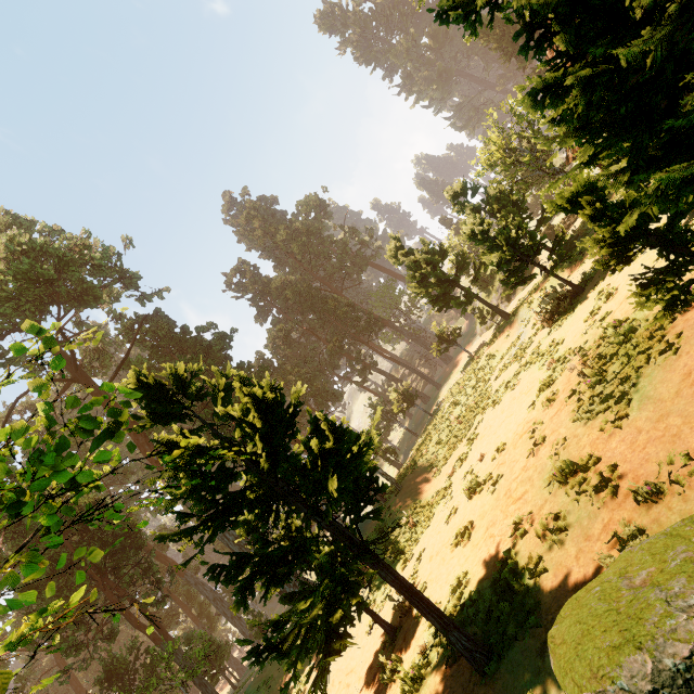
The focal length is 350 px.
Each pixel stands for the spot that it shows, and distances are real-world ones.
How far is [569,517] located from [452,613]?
3777mm

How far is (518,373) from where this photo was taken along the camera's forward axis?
16.5 meters

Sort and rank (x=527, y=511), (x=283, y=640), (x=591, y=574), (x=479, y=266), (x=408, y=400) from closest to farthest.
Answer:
(x=283, y=640), (x=591, y=574), (x=527, y=511), (x=479, y=266), (x=408, y=400)

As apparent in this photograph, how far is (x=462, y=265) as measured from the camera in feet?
92.0

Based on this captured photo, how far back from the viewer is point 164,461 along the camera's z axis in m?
5.45

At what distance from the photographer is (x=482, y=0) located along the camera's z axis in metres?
2.67

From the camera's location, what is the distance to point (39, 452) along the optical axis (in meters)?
5.23

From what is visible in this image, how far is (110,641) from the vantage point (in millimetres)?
22828

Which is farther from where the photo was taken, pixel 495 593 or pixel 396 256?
pixel 396 256

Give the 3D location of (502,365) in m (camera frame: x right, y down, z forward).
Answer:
(9.38, 1.14, 20.92)

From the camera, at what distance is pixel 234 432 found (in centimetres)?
729

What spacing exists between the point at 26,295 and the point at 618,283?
36.0 m

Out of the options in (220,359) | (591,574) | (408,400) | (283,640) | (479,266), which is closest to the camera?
(283,640)

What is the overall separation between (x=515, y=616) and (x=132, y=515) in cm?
4993

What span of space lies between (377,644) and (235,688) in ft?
92.1

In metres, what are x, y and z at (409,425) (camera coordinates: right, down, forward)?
(9.17, 11.56, 51.03)

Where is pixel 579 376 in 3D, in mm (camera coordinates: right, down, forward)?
(6897, 884, 10289)

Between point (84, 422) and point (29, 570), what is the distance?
1.90 meters

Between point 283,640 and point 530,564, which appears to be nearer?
point 283,640

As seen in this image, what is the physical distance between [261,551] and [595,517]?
20.0ft

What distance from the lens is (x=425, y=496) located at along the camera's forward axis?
59.6 ft

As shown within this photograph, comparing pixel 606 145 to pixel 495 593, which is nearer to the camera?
pixel 606 145

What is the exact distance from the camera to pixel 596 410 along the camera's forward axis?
26.4 ft
